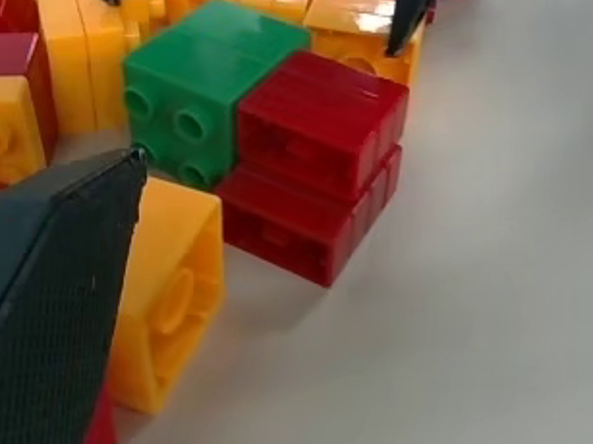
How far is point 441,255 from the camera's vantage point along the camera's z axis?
18.4 centimetres

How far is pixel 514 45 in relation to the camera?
0.253m

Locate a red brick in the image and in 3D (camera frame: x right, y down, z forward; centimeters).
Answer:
(319,149), at (0.5, -1.5, 15.9)

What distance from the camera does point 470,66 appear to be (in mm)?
243

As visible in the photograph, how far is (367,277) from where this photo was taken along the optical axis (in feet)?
0.586

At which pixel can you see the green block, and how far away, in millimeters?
(205, 85), 168 millimeters

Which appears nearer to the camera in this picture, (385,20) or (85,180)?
(85,180)

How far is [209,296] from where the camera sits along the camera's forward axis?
0.497 feet

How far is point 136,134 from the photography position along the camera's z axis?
0.611 feet

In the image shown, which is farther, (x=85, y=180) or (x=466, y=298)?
(x=466, y=298)

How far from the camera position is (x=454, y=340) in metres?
0.166

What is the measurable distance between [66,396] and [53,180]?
2.4 cm

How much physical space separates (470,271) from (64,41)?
113 mm

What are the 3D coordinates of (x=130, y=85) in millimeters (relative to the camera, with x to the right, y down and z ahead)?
(-38, -32, 176)

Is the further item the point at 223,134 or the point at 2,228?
the point at 223,134

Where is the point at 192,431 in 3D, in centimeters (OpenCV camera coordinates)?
(-1.9, 3.8, 14.7)

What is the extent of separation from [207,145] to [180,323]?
0.155 feet

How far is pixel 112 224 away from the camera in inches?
3.67

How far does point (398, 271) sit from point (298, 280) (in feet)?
0.077
